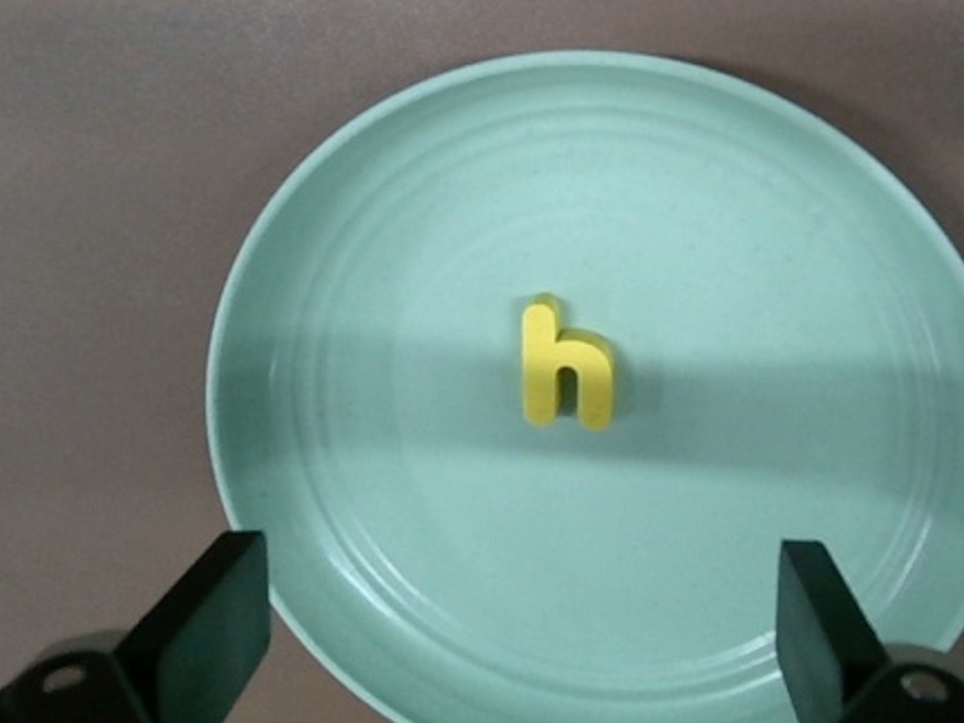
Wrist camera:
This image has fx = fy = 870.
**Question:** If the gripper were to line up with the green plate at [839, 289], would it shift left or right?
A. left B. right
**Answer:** B.

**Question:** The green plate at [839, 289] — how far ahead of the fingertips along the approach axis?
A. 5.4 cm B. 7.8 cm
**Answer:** A.

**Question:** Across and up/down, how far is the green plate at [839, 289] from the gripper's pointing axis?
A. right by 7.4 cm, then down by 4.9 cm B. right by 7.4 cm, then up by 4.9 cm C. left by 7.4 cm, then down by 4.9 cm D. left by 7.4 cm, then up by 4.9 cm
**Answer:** B.

